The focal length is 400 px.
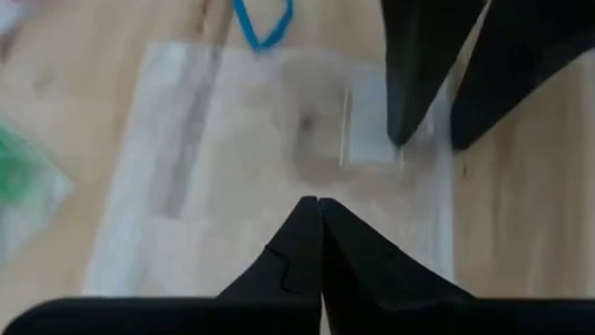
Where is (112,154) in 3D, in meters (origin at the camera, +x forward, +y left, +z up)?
(0.195, 0.092, 0.006)

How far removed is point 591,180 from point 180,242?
17.9 cm

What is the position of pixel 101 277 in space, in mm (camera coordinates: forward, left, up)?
(174, 86, -49)

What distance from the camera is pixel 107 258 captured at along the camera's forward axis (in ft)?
0.580

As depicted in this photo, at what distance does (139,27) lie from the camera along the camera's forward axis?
8.71 inches

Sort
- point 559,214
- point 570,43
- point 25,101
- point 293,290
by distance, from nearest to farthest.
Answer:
1. point 293,290
2. point 570,43
3. point 559,214
4. point 25,101

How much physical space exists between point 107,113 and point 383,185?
143 millimetres

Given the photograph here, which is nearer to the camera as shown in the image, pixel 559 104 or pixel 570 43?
pixel 570 43

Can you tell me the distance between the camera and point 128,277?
173mm

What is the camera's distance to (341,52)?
8.03 inches

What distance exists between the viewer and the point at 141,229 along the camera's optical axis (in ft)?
0.591

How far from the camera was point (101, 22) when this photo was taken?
0.737 ft

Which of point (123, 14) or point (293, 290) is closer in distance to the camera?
point (293, 290)

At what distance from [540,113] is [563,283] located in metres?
0.074

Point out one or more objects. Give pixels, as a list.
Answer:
- empty clear zip bag [255,136]

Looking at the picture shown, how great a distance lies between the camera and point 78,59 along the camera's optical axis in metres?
0.217

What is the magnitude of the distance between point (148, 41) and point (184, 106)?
5.0 cm

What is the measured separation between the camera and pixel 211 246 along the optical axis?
175 mm
